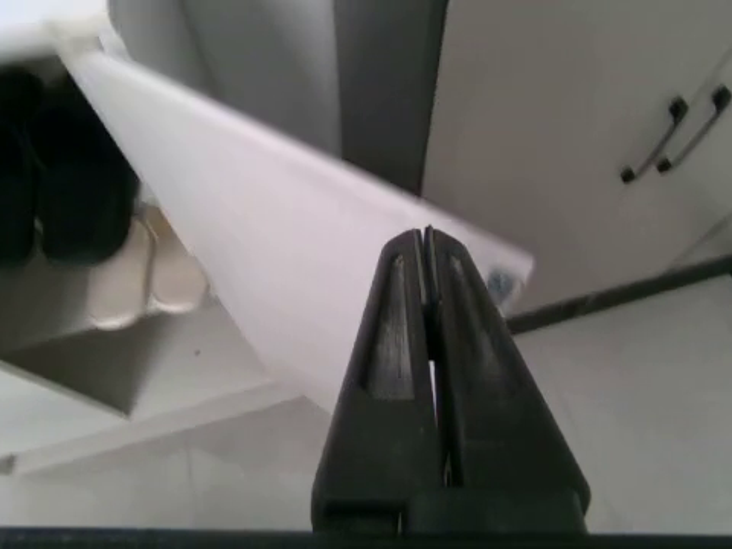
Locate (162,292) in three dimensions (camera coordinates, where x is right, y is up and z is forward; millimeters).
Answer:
(-277, -24, 688)

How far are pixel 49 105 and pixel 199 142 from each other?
315 millimetres

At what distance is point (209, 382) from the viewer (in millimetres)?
927

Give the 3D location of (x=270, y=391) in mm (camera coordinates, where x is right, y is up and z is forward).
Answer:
(-195, -239, 1025)

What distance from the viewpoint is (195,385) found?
3.028 ft

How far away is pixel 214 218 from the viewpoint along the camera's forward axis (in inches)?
14.49

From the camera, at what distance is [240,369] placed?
3.073 ft

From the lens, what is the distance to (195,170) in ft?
1.026

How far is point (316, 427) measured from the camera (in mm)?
1026

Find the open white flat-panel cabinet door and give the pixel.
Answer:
(253, 229)

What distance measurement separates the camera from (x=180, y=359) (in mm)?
937

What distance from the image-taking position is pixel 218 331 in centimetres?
95.7

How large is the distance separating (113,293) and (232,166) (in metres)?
0.480
